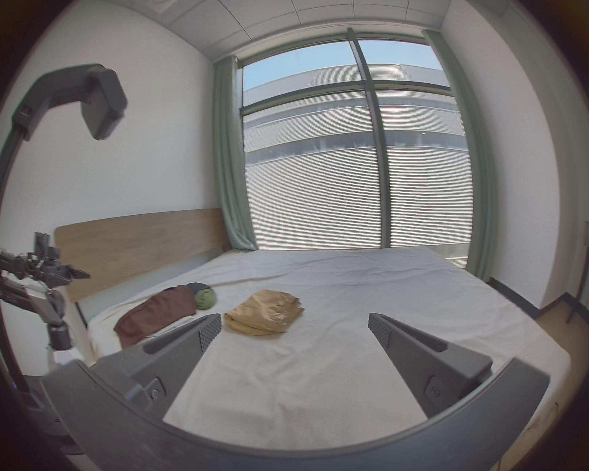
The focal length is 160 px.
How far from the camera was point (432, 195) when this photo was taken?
1.135 meters

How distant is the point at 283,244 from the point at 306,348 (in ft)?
4.092

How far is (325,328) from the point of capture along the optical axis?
1.564ft

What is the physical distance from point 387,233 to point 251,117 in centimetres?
190.5

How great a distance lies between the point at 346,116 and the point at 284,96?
2.287ft

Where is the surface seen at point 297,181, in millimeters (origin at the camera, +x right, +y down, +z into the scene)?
(38, -522, 1498)

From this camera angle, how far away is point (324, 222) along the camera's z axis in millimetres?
1499

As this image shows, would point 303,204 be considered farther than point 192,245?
Yes

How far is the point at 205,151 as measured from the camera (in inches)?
56.46

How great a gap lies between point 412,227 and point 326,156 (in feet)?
3.402

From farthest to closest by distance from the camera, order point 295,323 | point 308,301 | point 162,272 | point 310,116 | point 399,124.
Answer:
point 310,116, point 399,124, point 162,272, point 308,301, point 295,323

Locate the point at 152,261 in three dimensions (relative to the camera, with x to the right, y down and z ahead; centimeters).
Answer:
(-97.1, 17.8, 86.1)

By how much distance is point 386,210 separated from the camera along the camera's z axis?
4.188 ft

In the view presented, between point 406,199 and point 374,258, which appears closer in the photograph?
point 374,258

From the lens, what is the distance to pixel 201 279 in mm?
936

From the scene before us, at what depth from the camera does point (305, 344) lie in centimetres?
41.9

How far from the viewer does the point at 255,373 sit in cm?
32.5

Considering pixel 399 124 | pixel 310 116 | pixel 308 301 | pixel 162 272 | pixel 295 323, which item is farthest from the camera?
pixel 310 116

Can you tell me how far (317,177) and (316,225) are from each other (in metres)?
0.458

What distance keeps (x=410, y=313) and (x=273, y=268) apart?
84.6 centimetres

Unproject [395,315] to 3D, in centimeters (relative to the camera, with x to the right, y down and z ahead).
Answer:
(36.3, 28.3, 46.9)

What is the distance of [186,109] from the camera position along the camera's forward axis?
1.105m

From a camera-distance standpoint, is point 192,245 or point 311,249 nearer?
point 192,245
